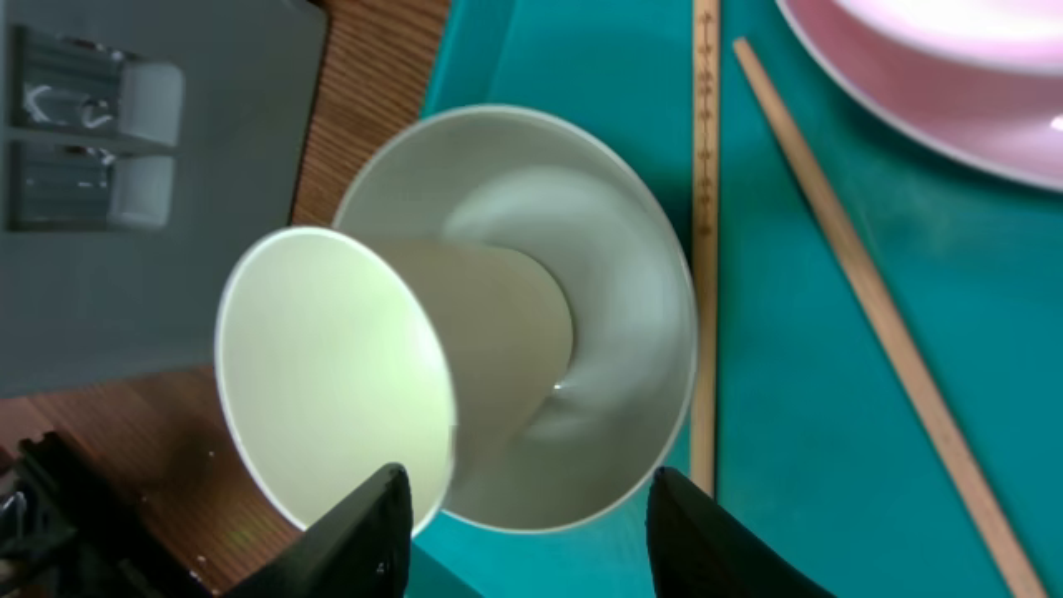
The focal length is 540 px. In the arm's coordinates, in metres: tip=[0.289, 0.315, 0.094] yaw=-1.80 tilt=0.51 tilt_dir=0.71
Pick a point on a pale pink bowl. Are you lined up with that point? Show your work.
Pale pink bowl: pixel (984, 113)
Spot straight below the gripper: (639, 370)
Error right in the image ≈ 0.081 m
Error up in the image ≈ 0.073 m
Image right, in the arm's axes = (cos(yaw), sin(yaw)) = (cos(-1.80), sin(-1.80)) = (-0.227, -0.974)
Image up, in the arm's axes = (-sin(yaw), cos(yaw)) = (0.974, -0.227)
Move = error right × image right + error up × image up = 0.081 × (-0.227, -0.974) + 0.073 × (0.974, -0.227) = (0.053, -0.095) m
New position = tip + move = (0.289, 0.315) + (0.053, -0.095) = (0.342, 0.220) m
Distance to move = √(0.053² + (-0.095)²) = 0.109 m
Lined up (within 0.02 m)? 0.109 ≥ 0.02, so no
